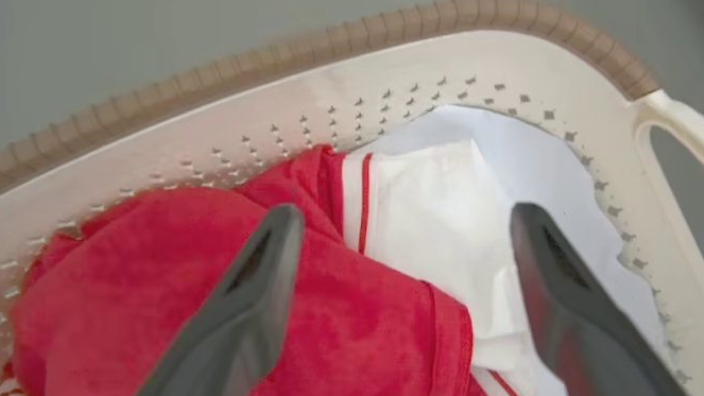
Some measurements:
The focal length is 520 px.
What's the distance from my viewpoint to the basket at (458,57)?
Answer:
21 cm
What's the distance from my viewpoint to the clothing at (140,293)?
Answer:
20 cm
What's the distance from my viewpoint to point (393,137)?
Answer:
25 cm
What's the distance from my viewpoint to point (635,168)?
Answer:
19 cm
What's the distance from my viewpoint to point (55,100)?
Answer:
32 cm
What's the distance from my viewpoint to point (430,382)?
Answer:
20 cm
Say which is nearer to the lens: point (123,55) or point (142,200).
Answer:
Point (142,200)
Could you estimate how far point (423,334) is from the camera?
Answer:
20 cm
